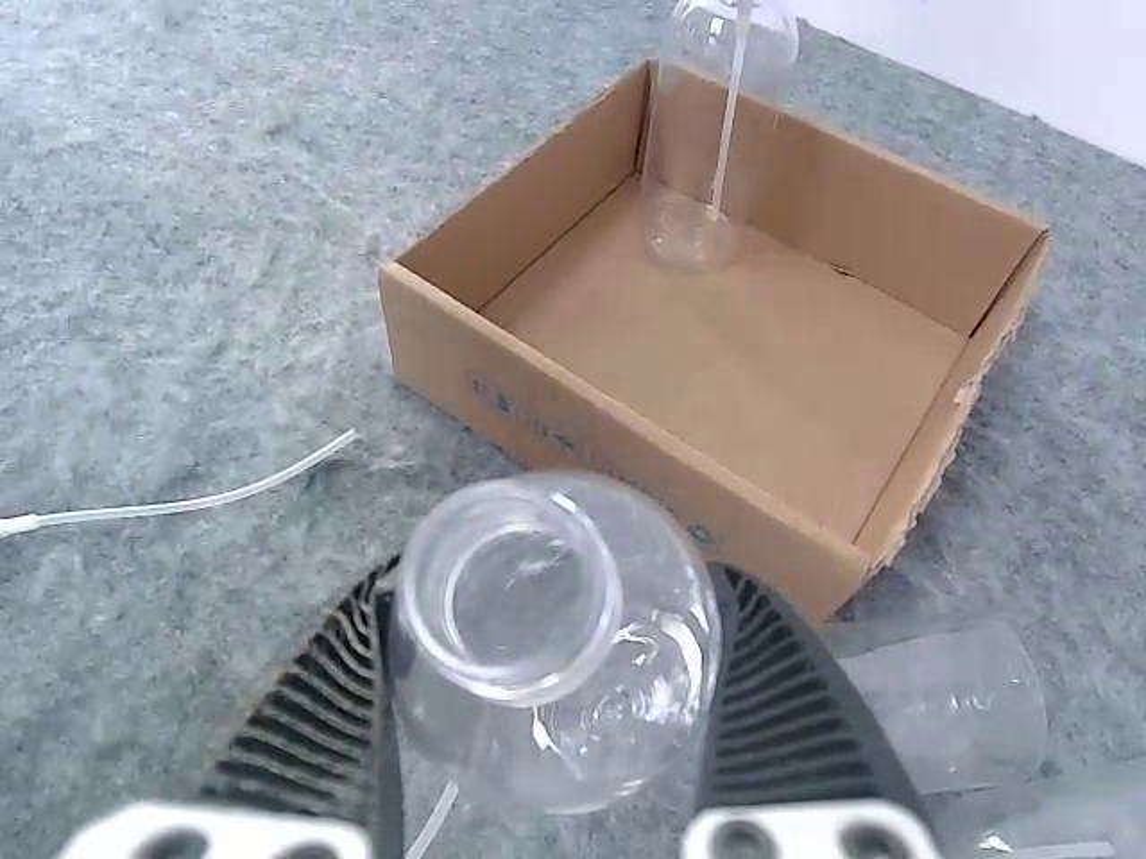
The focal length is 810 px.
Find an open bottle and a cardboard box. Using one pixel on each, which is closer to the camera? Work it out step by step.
Open bottle: at (538, 679), depth ≈ 10.3 cm
Cardboard box: at (538, 403), depth ≈ 22.6 cm
Compare the depths: 10.3 < 22.6
Closer: open bottle
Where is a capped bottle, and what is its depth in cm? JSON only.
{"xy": [717, 106], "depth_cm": 26.2}
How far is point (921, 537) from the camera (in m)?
0.247
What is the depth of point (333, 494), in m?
0.248
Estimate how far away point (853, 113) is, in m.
0.391
